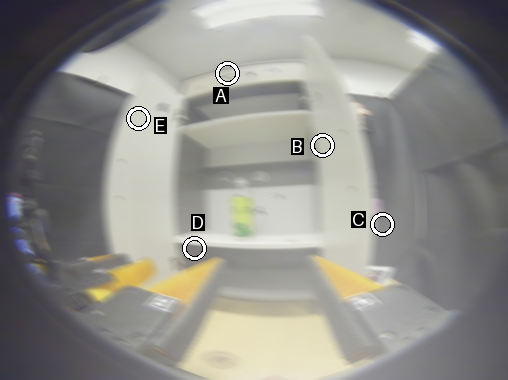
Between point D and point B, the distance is 634 mm.
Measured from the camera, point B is 376 mm away.
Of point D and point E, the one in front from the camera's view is point E.
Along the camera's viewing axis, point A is 525 mm out.
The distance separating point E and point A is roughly 407 mm.
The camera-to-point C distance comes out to 794 mm.
